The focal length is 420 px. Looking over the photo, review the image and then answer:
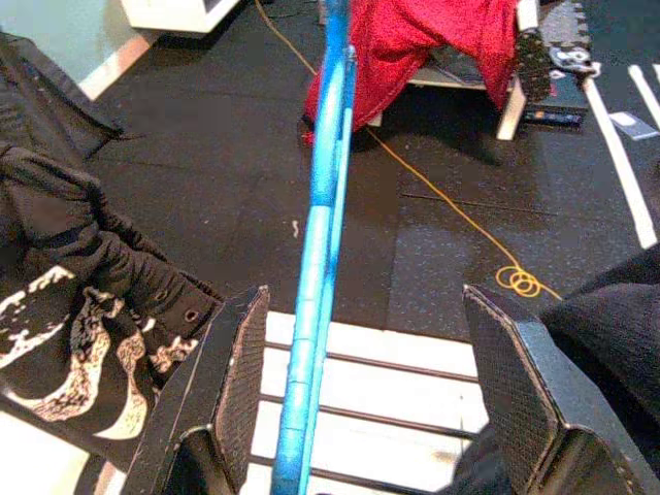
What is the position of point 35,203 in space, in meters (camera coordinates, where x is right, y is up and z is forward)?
(-0.182, 0.024, 0.262)

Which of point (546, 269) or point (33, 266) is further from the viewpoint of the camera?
point (546, 269)

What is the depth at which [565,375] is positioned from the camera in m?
0.073

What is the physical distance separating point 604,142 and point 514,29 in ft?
1.984

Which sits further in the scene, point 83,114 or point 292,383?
point 83,114

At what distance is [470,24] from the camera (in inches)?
41.03

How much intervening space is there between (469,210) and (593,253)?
333 millimetres

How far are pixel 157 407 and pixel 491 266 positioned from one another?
110.4cm

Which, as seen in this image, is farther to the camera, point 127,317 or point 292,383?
point 127,317

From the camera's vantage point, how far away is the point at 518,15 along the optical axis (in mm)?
1003

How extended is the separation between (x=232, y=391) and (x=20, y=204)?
0.255 metres

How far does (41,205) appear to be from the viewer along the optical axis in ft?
0.868

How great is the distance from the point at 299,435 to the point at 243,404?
15 mm

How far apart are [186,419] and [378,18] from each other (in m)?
1.199

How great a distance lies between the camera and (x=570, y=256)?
108.5 centimetres

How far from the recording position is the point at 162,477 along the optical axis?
0.061m

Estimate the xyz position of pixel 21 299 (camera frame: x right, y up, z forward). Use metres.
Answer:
(-0.200, -0.038, 0.274)

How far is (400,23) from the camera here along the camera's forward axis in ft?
3.515

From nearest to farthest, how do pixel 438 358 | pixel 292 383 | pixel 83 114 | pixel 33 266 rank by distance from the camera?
pixel 292 383, pixel 33 266, pixel 438 358, pixel 83 114

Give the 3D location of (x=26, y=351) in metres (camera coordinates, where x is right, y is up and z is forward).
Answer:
(-0.204, -0.074, 0.284)

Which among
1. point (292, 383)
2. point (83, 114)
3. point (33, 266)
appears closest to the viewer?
point (292, 383)

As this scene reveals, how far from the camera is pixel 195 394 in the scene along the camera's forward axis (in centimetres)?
7.2

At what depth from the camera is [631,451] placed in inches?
2.44
